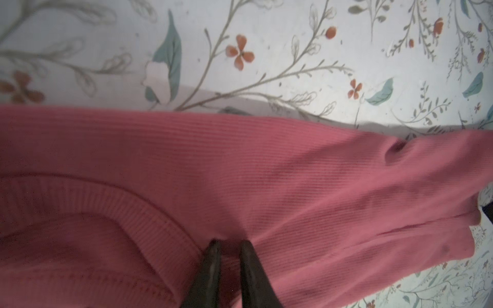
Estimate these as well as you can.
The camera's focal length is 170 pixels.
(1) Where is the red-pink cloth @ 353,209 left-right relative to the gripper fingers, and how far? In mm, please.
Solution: right 87
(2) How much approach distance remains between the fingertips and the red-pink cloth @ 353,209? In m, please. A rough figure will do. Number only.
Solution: 0.03
